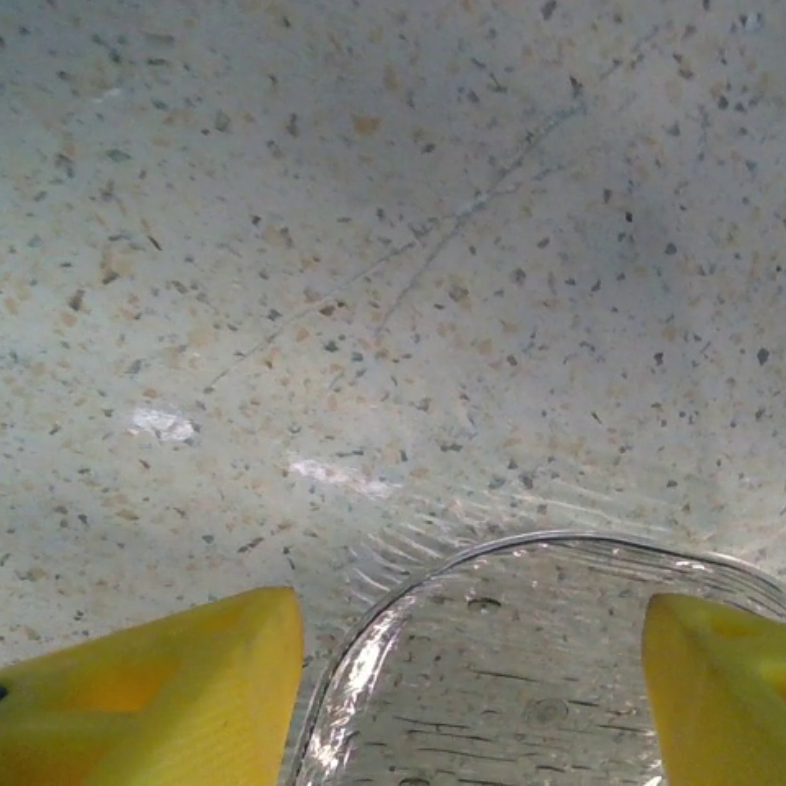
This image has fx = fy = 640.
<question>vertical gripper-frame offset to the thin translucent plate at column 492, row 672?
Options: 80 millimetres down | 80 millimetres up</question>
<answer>80 millimetres down</answer>
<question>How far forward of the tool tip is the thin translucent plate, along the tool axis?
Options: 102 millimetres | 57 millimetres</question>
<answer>57 millimetres</answer>
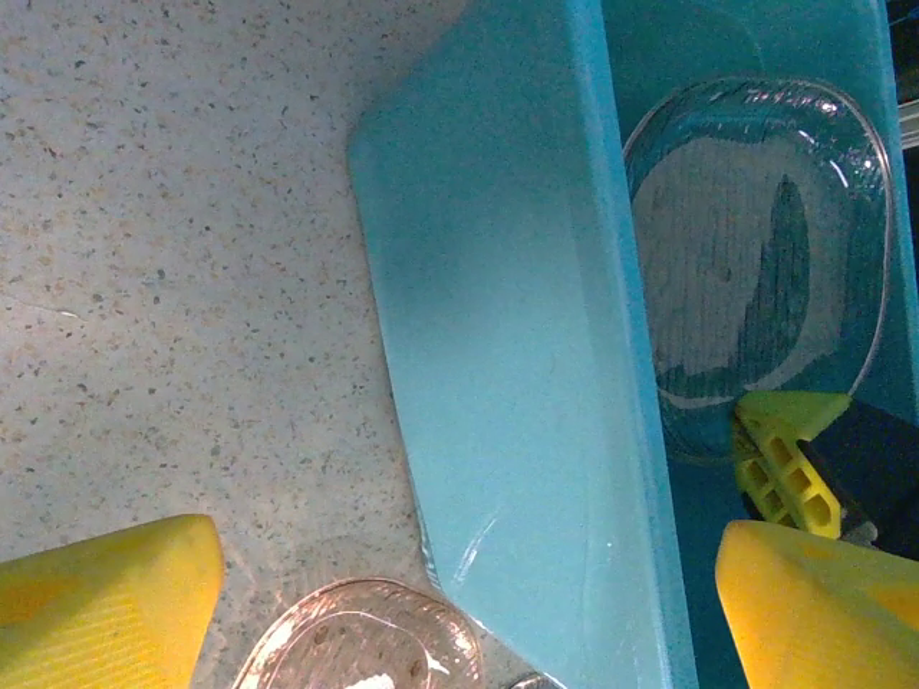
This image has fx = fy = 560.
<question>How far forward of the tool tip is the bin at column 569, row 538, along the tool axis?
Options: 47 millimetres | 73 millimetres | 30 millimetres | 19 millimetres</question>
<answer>73 millimetres</answer>
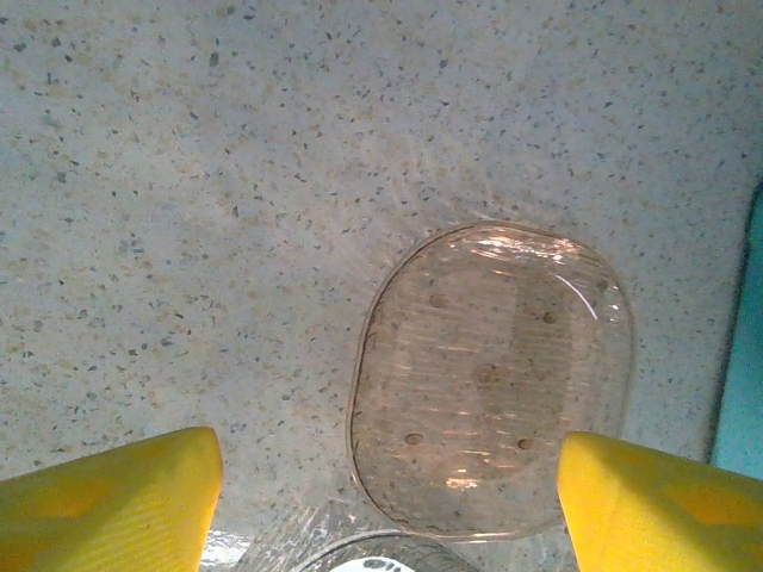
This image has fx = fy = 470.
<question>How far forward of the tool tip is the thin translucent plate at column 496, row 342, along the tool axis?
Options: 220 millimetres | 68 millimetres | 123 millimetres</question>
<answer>123 millimetres</answer>
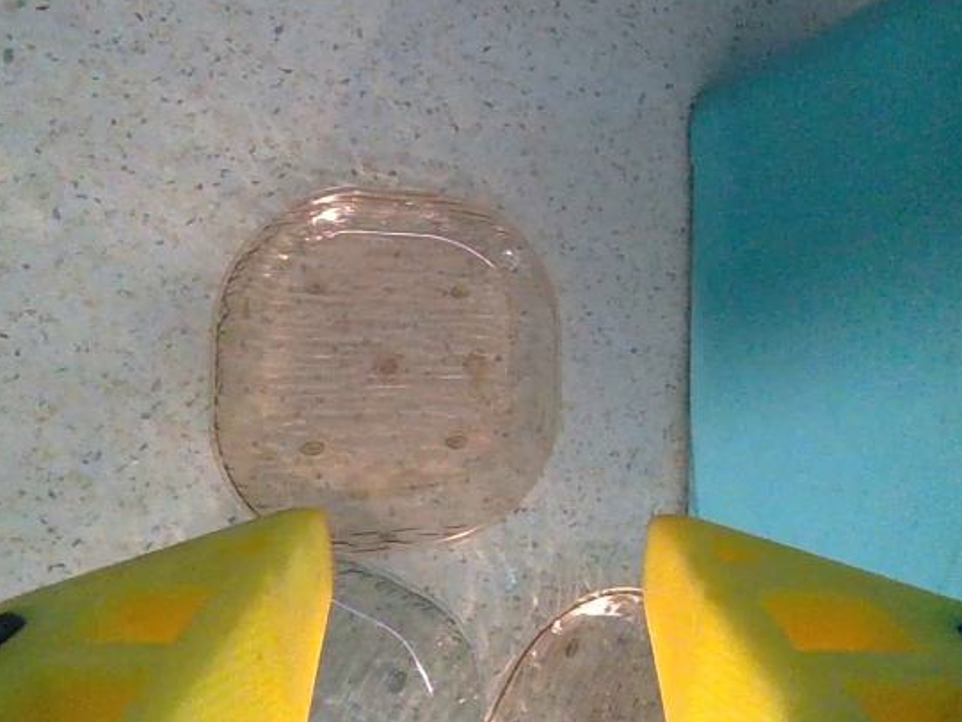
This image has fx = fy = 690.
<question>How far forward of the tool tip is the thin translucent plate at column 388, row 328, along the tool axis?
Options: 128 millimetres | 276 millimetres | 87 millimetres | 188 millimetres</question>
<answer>188 millimetres</answer>
